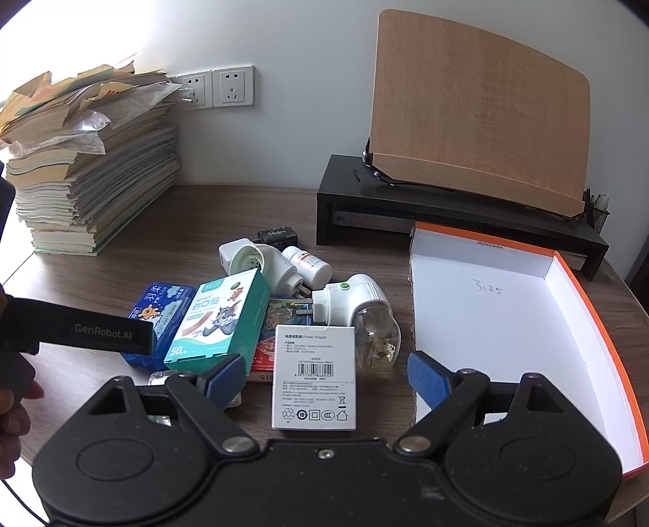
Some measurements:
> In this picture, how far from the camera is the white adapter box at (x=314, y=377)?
The white adapter box at (x=314, y=377) sits about 202 mm away.
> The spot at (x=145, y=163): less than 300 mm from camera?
no
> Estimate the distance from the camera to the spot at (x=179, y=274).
Somewhere near 347 mm.
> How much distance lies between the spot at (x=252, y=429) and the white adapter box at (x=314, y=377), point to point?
My estimate is 66 mm.
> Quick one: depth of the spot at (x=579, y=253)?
The camera is 379 mm from the spot at (x=579, y=253).
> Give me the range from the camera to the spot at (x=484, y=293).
Looks like 337 mm.
